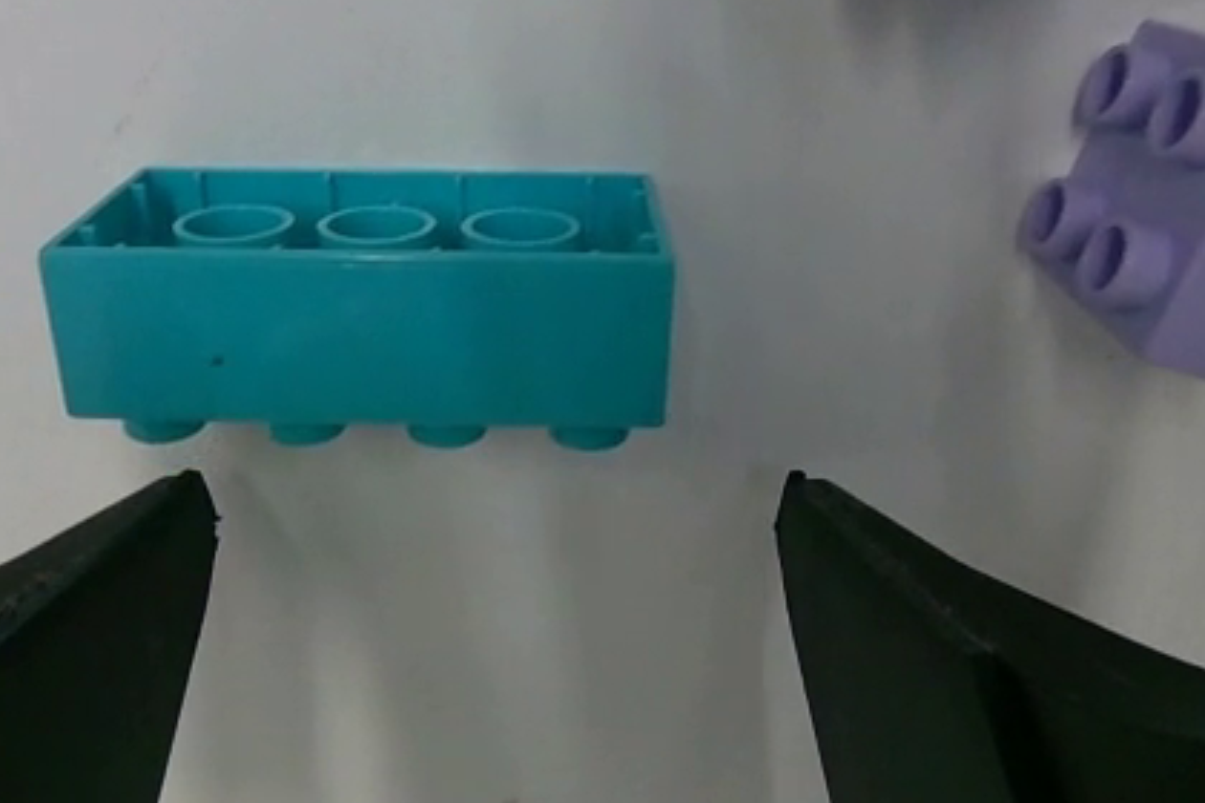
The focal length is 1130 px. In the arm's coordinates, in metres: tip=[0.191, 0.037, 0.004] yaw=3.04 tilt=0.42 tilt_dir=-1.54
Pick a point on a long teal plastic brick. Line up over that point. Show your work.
Long teal plastic brick: at (454, 308)
Where the gripper would land: (498, 480)
Error right in the picture ≈ 0.000 m
Error up in the picture ≈ 0.039 m
Picture right, in the arm's axes = (cos(yaw), sin(yaw)) = (cos(3.04), sin(3.04)) = (-0.995, 0.101)
Picture up, in the arm's axes = (-sin(yaw), cos(yaw)) = (-0.101, -0.995)
Move = error right × picture right + error up × picture up = 0.000 × (-0.995, 0.101) + 0.039 × (-0.101, -0.995) = (-0.004, -0.039) m
Goal = tip + move = (0.191, 0.037) + (-0.004, -0.039) = (0.187, -0.002) m
Distance to move = √((-0.004)² + (-0.039)²) = 0.039 m
Lined up to begin with (within 0.02 m)? 0.039 ≥ 0.02, so no
